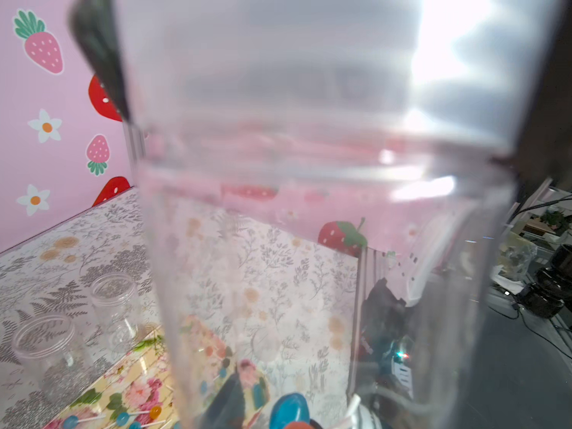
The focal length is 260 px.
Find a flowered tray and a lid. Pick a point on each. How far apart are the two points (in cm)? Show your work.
Flowered tray: pixel (136, 386), depth ≈ 37.4 cm
Lid: pixel (44, 335), depth ≈ 39.6 cm
Gap across the image ≈ 17.0 cm
Depth gap = 39.6 − 37.4 = 2.2 cm
Distance = √(gap across the image² + depth gap²) = √(17.0² + 2.2²) = 17.1 cm
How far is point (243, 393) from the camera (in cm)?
35.9
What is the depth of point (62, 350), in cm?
39.3
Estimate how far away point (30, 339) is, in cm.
38.7
